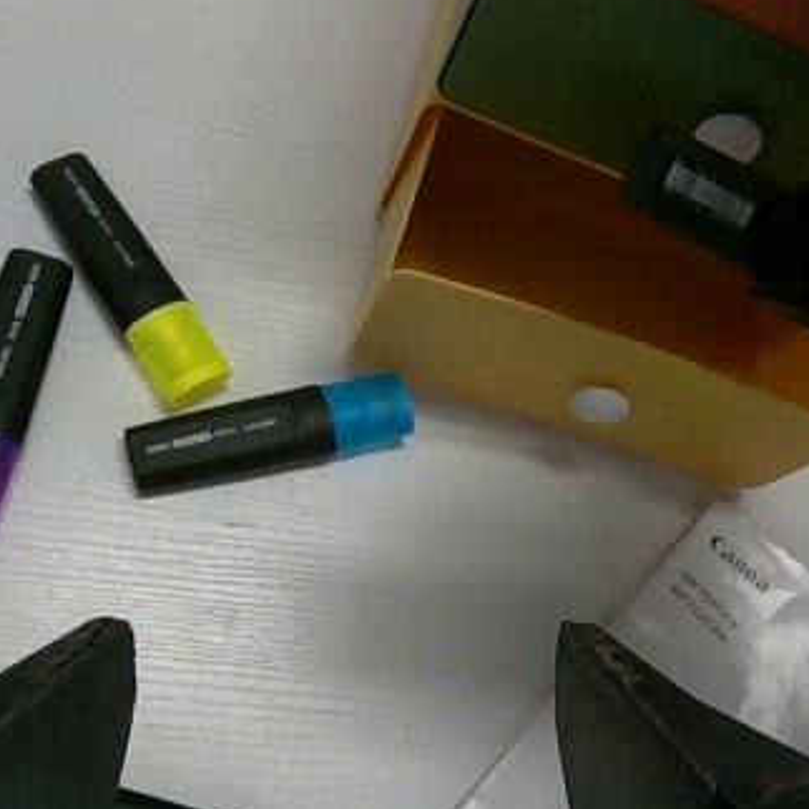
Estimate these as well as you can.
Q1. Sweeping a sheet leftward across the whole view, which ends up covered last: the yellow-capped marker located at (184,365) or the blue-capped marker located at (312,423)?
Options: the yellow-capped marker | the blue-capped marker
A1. the yellow-capped marker

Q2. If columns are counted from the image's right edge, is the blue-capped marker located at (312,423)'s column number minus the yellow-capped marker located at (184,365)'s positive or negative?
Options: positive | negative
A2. negative

